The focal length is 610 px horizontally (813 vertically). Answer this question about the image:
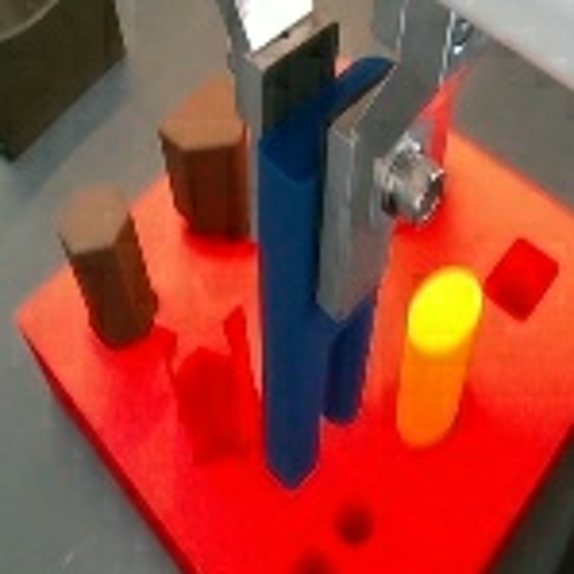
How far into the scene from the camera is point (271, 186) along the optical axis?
0.131 meters

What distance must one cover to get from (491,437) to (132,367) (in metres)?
0.165

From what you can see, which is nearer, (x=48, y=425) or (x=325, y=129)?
(x=325, y=129)

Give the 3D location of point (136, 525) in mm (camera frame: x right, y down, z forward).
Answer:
(-77, 91, 299)

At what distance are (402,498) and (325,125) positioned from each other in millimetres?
151

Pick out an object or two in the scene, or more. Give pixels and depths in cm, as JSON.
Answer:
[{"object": "yellow cylinder", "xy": [437, 356], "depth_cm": 22.1}]

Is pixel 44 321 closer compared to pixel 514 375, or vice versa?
pixel 514 375

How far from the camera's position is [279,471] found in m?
0.188

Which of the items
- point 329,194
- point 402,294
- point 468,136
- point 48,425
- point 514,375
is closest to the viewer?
point 329,194

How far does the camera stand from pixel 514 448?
253 mm

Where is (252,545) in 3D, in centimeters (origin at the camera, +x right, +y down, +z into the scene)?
(-1.4, 7.9, 23.9)

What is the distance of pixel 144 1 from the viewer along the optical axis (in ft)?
1.780

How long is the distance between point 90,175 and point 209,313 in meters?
0.238

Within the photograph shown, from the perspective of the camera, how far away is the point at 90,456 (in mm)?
321

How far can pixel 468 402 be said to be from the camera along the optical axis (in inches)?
10.47

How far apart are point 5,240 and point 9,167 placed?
0.058 m

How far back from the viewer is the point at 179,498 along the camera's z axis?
0.823 feet

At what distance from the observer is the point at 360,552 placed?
9.25 inches
